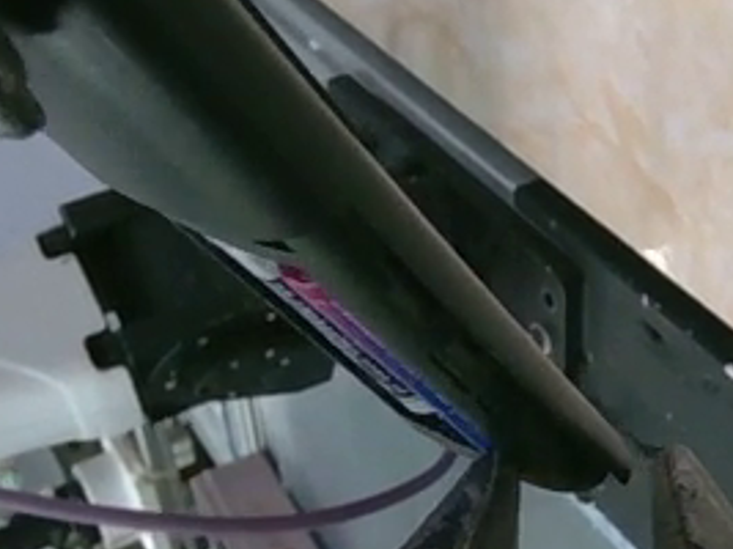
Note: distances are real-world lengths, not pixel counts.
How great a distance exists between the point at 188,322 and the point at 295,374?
54mm

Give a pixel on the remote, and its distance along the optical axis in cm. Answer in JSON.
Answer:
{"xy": [281, 185], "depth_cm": 9.5}

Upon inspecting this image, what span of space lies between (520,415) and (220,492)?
2.870 ft

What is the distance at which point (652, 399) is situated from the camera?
410 mm

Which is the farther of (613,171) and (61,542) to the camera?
(61,542)

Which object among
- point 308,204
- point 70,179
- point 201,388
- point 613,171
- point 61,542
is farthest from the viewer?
point 61,542

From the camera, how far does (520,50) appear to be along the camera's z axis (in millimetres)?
421

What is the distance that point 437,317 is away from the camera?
10.7 centimetres

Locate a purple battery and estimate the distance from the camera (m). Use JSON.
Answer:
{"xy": [371, 344], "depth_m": 0.115}

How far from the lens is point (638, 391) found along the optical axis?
16.36 inches

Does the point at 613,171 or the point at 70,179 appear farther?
the point at 70,179

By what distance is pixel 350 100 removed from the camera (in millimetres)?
551

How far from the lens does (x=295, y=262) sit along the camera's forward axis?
105mm

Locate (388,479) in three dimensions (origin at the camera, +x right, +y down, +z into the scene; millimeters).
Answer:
(16, 122, 719)

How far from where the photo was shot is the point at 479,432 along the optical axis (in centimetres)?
12.0

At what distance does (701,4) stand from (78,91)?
10.30 inches

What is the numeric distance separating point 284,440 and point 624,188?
58.5cm

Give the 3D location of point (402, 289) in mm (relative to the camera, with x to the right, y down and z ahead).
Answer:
(3, 1, 104)

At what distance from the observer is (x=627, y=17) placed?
0.353m
